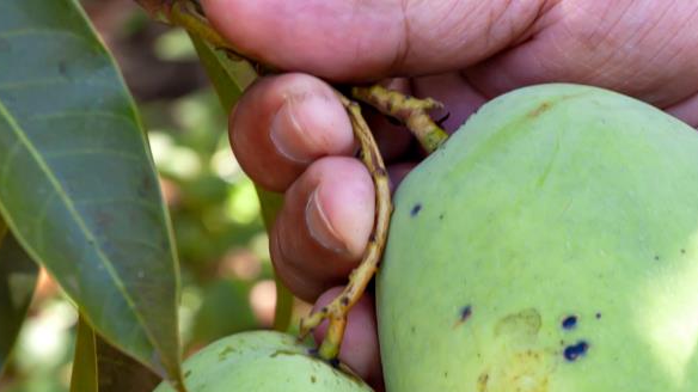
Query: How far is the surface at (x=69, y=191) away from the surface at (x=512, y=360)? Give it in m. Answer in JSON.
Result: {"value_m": 0.082}
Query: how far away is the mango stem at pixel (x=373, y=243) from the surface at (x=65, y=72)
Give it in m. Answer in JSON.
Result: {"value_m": 0.069}
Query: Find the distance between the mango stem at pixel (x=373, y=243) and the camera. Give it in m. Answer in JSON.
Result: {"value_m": 0.440}
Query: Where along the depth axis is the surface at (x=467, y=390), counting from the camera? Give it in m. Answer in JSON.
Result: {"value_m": 0.405}
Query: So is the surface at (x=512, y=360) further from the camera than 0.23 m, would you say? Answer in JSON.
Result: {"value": true}
